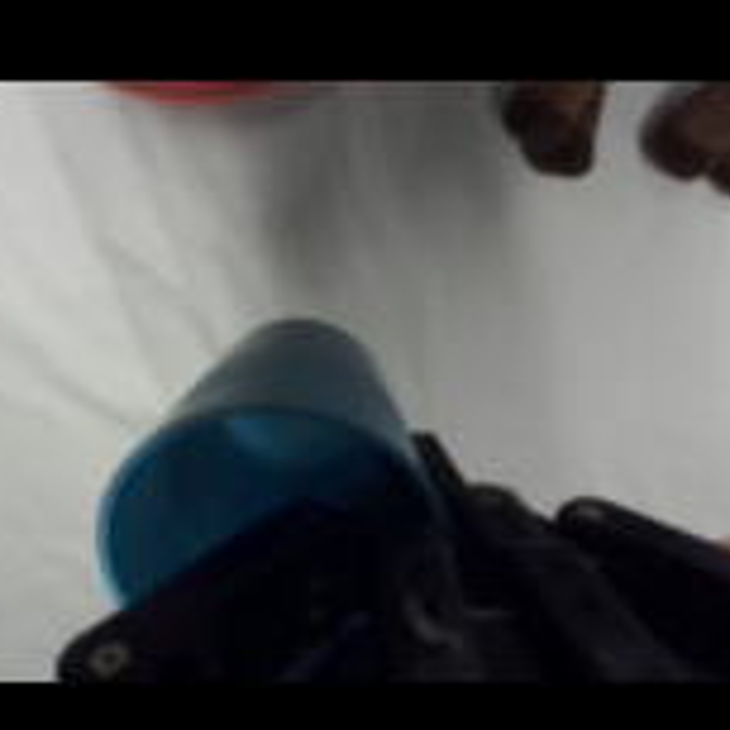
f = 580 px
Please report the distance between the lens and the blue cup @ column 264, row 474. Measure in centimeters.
About 18.5 centimeters.
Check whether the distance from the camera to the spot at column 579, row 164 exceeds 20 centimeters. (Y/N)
Y.
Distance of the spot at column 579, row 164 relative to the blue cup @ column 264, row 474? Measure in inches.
Best guess: 8.5 inches.
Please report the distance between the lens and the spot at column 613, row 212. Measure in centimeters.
It's 32.5 centimeters away.
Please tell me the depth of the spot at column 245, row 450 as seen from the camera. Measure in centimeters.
Estimated at 18.6 centimeters.
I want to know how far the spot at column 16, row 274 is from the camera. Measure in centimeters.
That's 31.6 centimeters.
